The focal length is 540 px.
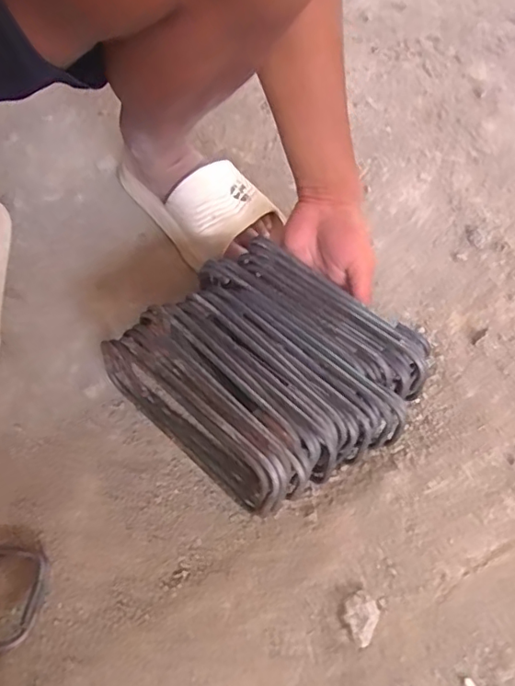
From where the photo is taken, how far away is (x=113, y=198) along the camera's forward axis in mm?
676

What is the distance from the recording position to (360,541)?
0.47 meters

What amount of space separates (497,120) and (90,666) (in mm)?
790

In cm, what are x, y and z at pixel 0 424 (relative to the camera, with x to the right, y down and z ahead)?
(-24.9, 7.9, 52.7)

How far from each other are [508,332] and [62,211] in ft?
1.76

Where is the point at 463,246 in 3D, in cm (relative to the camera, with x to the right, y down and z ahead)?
(24.1, -11.3, 63.8)

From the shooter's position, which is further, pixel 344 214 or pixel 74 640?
pixel 344 214

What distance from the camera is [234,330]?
19.17 inches

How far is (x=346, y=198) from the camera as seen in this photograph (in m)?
0.50

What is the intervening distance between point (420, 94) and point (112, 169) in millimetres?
447

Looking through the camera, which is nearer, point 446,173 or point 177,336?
point 177,336

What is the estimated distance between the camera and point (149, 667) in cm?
41.9

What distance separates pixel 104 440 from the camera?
520 mm

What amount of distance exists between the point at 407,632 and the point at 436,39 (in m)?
0.84

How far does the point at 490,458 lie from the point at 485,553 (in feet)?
0.28

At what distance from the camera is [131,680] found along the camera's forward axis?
41.5 centimetres

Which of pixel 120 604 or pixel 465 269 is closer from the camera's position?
pixel 120 604

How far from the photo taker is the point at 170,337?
0.48 m

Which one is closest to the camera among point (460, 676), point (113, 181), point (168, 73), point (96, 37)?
point (96, 37)

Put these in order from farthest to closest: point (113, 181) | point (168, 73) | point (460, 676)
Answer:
point (113, 181), point (460, 676), point (168, 73)

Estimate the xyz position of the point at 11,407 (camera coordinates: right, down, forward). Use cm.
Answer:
(-24.3, 6.4, 53.8)

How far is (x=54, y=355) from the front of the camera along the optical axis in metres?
0.57

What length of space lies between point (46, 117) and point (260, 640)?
710 mm
